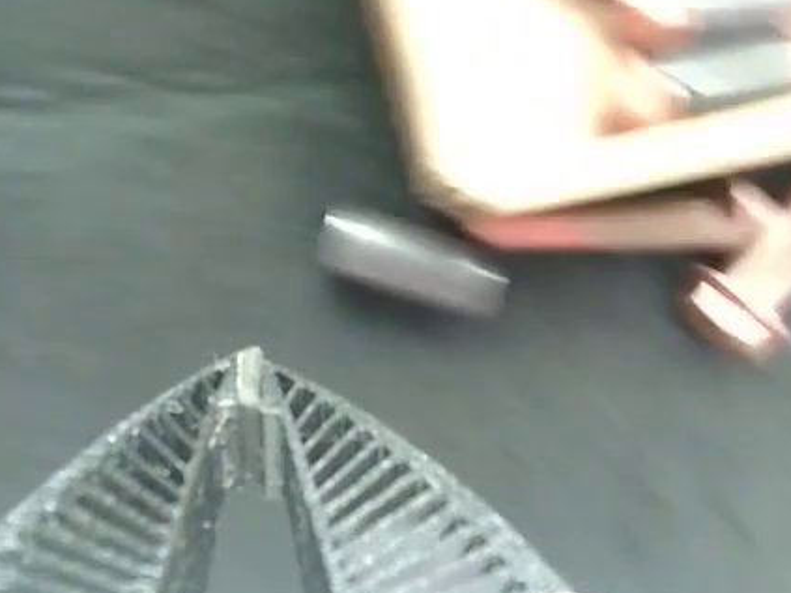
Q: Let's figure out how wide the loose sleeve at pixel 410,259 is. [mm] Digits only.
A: 17
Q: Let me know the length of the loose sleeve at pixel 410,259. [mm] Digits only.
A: 45
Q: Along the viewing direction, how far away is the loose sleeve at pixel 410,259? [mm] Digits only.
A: 189
